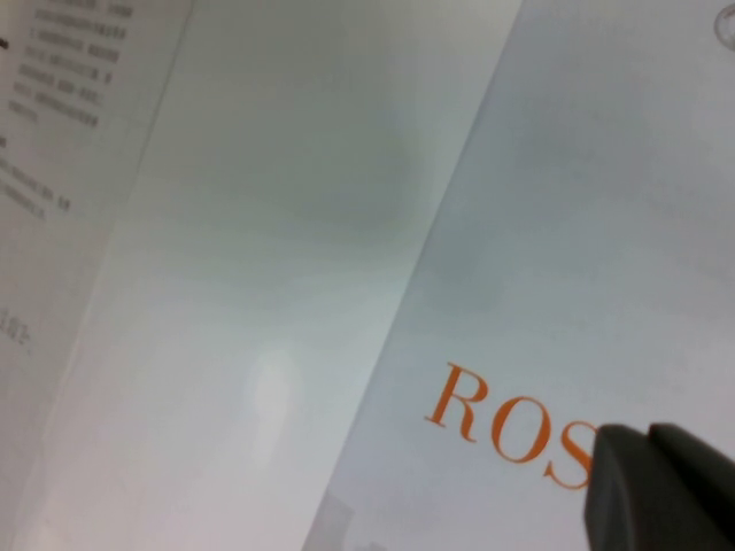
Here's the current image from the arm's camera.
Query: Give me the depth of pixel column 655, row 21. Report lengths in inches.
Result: roughly 7.1 inches
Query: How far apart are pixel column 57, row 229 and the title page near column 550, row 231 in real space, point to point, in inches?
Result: roughly 6.8 inches
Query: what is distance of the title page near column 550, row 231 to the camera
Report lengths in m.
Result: roughly 0.187 meters
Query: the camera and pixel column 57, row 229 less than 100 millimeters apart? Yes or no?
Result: no
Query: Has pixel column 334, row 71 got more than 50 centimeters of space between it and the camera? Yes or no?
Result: no
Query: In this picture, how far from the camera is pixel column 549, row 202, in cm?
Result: roughly 18.7 centimeters
